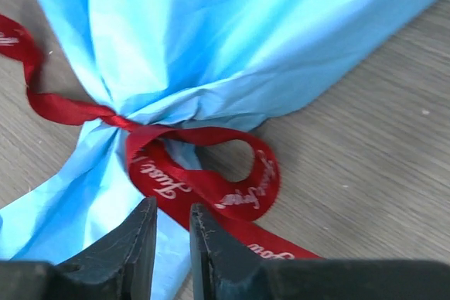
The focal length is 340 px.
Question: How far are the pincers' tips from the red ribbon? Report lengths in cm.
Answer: 4.1 cm.

